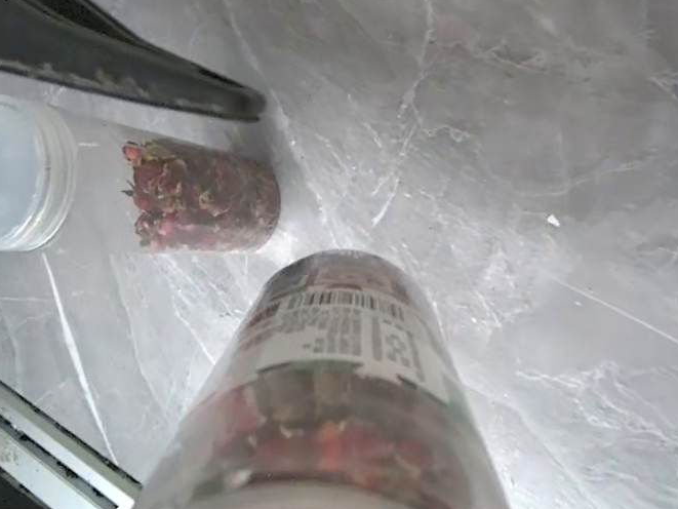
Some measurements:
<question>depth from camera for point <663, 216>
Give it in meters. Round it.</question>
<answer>Approx. 0.33 m</answer>
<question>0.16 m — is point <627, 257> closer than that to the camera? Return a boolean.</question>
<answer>False</answer>
